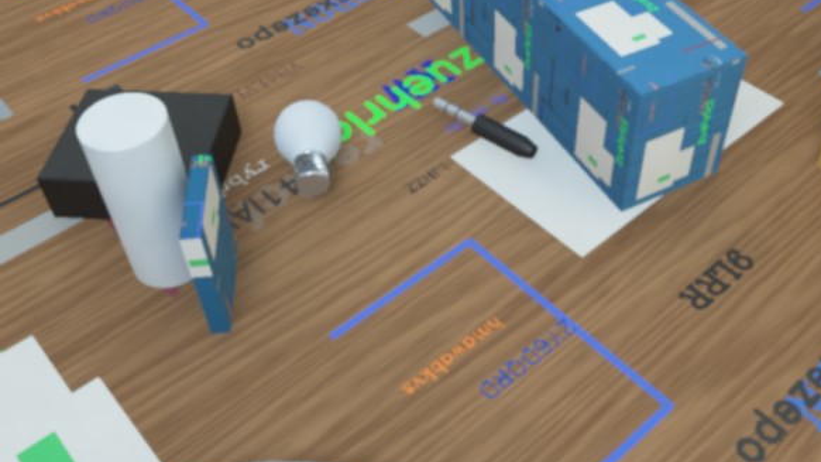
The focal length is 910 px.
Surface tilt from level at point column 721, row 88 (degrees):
90 deg
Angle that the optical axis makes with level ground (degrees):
48 deg
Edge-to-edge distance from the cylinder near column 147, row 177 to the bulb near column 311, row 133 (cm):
5 centimetres
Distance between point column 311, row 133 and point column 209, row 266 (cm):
11 centimetres
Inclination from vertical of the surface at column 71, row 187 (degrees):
1 deg
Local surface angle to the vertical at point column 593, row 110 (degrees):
0 deg
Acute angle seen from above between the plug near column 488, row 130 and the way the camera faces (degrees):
46 deg
